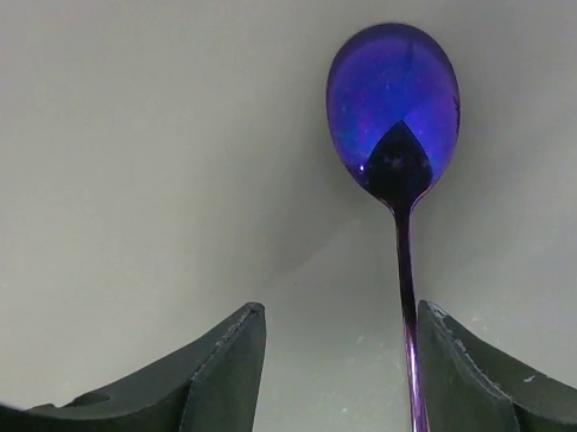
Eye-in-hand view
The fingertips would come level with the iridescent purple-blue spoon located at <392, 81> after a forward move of 4.6 cm.
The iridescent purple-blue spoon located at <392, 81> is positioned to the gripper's right.
